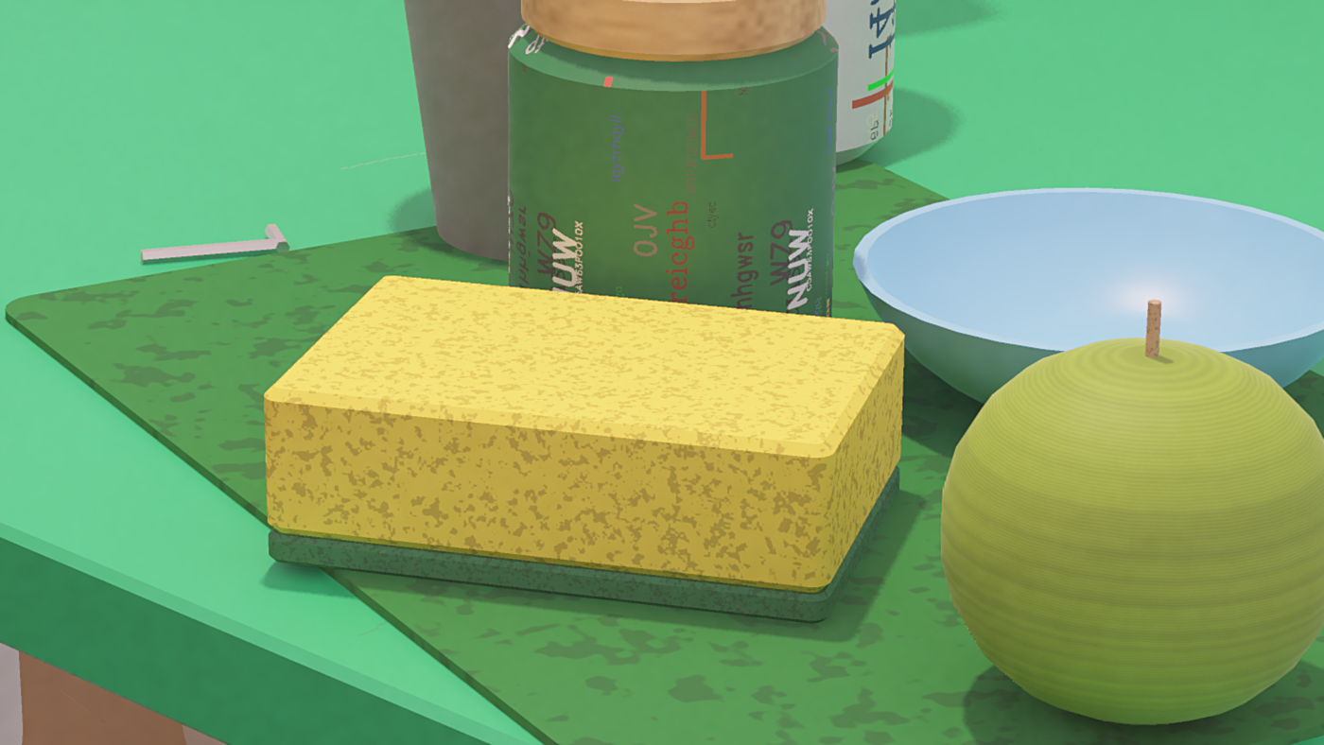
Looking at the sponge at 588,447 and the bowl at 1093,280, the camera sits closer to the sponge.
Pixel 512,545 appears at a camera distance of 0.76m.
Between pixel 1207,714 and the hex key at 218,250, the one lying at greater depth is the hex key at 218,250.
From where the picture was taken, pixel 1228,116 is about 1.08m away.
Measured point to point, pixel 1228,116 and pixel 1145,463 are 0.42m apart.
